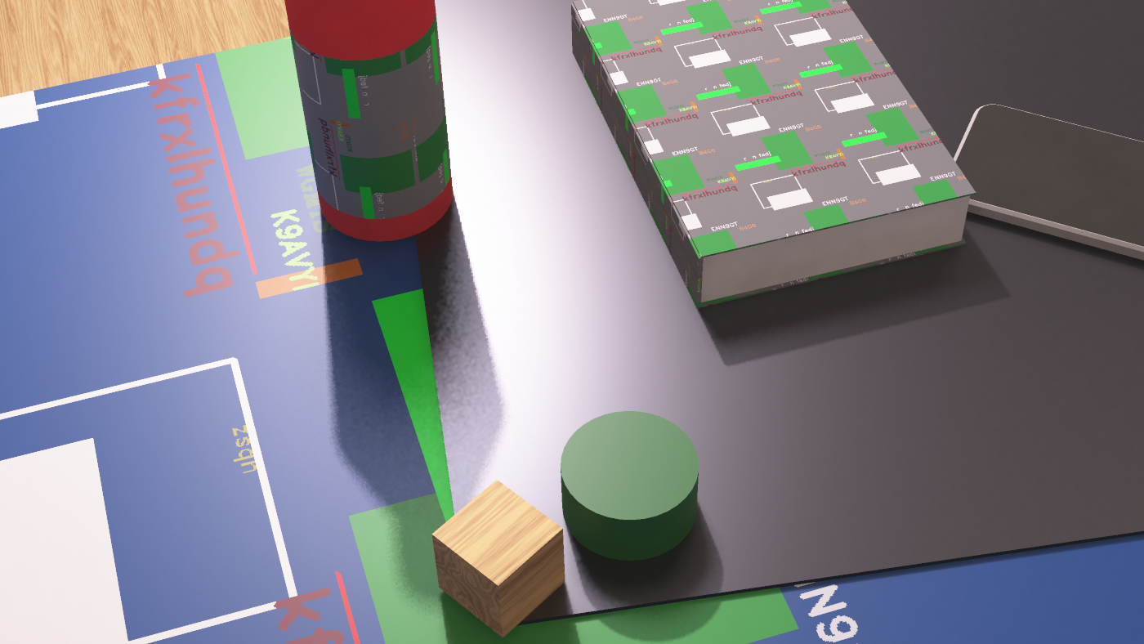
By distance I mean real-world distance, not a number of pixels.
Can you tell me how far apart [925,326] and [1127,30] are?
0.253 m

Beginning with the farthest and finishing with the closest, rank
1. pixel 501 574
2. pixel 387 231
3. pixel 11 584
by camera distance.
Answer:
pixel 387 231 → pixel 11 584 → pixel 501 574

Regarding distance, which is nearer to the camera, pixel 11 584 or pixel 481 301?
pixel 11 584

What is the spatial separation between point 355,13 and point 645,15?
8.08 inches

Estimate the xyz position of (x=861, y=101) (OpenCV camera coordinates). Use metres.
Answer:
(0.141, -0.107, 0.861)

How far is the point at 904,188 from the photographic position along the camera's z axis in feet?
2.684

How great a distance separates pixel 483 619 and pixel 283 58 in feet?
1.248

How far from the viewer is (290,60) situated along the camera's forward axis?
0.949 meters

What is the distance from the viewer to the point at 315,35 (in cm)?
76.4

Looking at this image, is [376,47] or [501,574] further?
[376,47]

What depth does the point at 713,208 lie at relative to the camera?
0.812 meters

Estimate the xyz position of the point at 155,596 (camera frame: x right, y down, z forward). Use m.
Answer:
(-0.169, 0.111, 0.716)

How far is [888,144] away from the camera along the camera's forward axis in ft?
2.753

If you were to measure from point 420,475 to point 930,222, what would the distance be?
0.873ft

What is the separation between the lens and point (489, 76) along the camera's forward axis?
36.71 inches

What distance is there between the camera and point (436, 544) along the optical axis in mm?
689

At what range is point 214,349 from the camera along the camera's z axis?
0.807m
